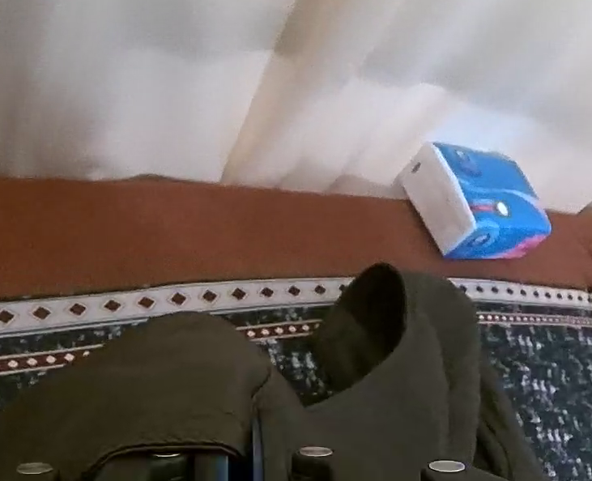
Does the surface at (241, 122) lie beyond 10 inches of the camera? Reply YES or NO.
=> YES
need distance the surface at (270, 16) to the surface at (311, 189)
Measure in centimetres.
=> about 20.7 centimetres
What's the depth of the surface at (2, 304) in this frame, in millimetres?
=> about 311 millimetres
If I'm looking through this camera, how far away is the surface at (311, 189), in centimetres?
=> about 51.8 centimetres
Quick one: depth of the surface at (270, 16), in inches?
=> about 13.0 inches
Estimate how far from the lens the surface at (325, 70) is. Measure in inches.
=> about 15.3 inches
